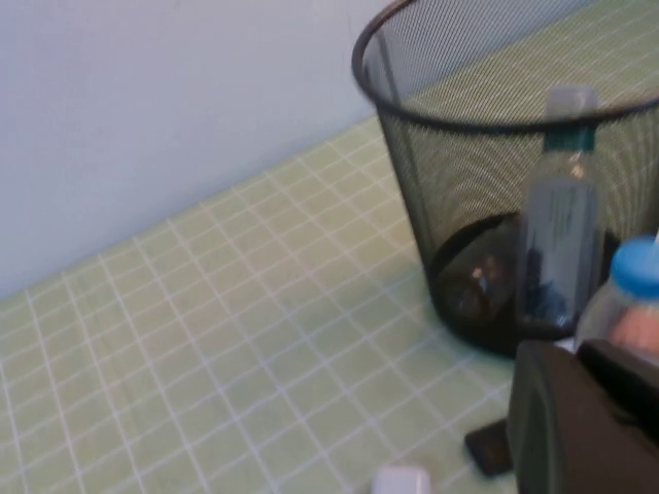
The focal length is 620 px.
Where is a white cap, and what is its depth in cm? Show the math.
Location: (408, 479)
Edge pixels: (373, 479), (429, 479)
Size in the image = 429 − 373 = 56 px
Real size ≈ 4.1 cm
Depth = focal length × real size ÷ size in the image = 620 × 4.1 ÷ 56 = 45.4 cm
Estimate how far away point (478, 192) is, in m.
0.411
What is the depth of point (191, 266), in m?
0.719
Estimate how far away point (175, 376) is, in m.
0.605
